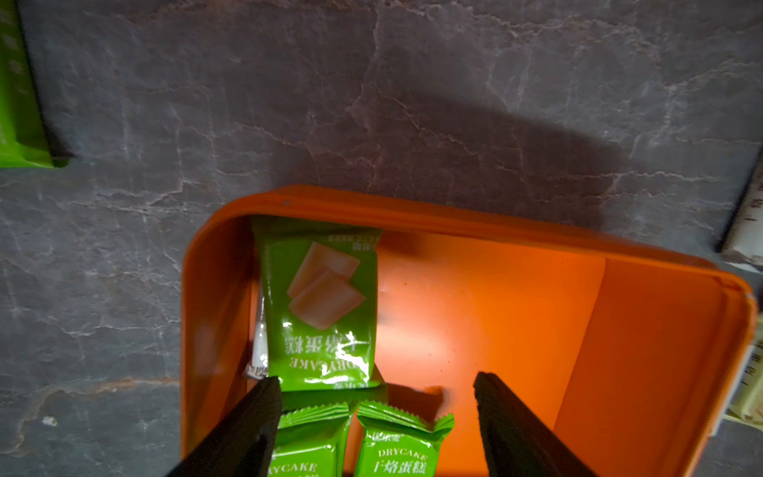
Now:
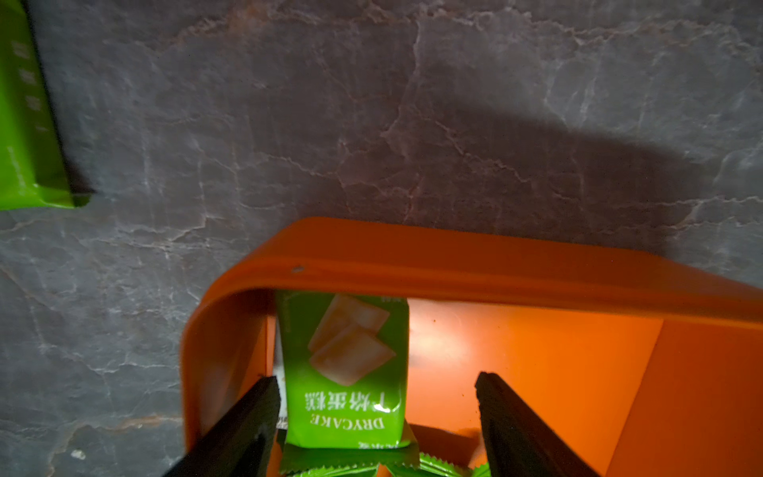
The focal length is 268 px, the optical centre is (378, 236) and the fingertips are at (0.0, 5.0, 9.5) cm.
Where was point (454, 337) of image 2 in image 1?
[422, 299]
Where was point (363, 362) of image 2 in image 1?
[337, 307]
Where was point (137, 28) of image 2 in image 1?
[118, 3]
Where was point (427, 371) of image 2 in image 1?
[397, 330]
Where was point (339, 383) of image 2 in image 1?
[315, 327]
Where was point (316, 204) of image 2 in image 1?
[287, 171]
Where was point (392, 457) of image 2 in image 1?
[362, 396]
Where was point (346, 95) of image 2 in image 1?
[314, 73]
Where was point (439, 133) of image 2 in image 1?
[397, 109]
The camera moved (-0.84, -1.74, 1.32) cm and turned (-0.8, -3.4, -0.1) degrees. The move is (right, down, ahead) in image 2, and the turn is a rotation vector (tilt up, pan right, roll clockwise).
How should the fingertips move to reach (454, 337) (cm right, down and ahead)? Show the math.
In image 1: (422, 299)
Lens distortion: small
Corrected for the turn = (422, 299) rotated by (0.8, 3.4, 0.1) degrees = (438, 296)
Shift in y = 296 - 337 = -41 px
Pixels from centre = 296 - 236 = 60 px
Depth = (focal length * move down - pixels from centre * move ahead) / shift = (268 * (-1.74) - 60 * 1.32) / (-41) = (-466.32 - 79.2) / (-41) = -545.52 / (-41) = 13.3 cm
Right of the camera ~ 3.8 cm
Down from the camera ~ 4.7 cm
Offset = (right, down, depth) - fingertips = (3.8, 4.7, 13.3) - (0.0, 5.0, 9.5) = (3.8, -0.3, 3.8) cm
Between the fingers? no
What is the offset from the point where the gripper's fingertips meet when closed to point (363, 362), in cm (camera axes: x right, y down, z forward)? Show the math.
In image 1: (337, 307)
Lens distortion: small
Corrected for the turn = (337, 307) rotated by (0.8, 3.4, 0.1) degrees = (353, 302)
Shift in y = 302 - 362 = -60 px
Pixels from centre = 302 - 236 = 66 px
Depth = (focal length * move down - pixels from centre * move ahead) / shift = (268 * (-1.74) - 66 * 1.32) / (-60) = (-466.32 - 87.12) / (-60) = -553.44 / (-60) = 9.2 cm
Right of the camera ~ -0.5 cm
Down from the camera ~ 4.1 cm
Offset = (right, down, depth) - fingertips = (-0.5, 4.1, 9.2) - (0.0, 5.0, 9.5) = (-0.5, -0.9, -0.3) cm
Between the fingers? maybe
